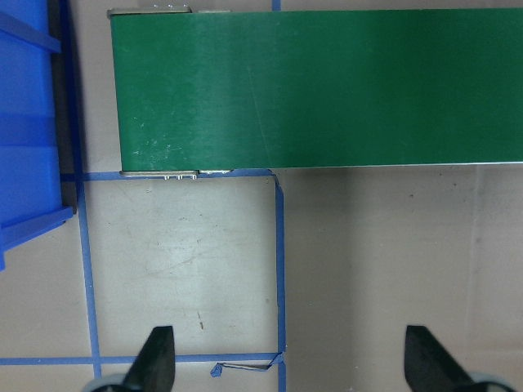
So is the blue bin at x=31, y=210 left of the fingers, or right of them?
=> The side of the gripper that the blue bin is on is the left.
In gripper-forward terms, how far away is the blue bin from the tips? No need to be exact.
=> The remaining forward travel before the fingers are even with the blue bin is 23 centimeters.
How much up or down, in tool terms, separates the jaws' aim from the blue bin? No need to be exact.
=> The tool-frame vertical offset from the gripper line to the blue bin comes out to 2 centimeters up.
